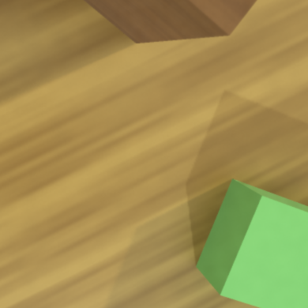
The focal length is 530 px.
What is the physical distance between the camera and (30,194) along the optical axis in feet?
0.494

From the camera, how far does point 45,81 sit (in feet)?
0.479

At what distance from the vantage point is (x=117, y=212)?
158 mm

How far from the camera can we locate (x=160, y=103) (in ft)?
0.510

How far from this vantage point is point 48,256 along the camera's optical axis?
15.5 cm

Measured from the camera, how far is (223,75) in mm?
159

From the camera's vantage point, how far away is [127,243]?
16.1 centimetres

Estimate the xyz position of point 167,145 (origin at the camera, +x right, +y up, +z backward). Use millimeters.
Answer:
(4, 2, -159)

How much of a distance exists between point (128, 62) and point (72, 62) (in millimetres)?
16

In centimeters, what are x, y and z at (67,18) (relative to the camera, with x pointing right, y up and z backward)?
(-2.4, 3.7, -14.4)

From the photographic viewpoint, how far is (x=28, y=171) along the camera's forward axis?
149 millimetres

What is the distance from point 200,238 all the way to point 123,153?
3.7 centimetres
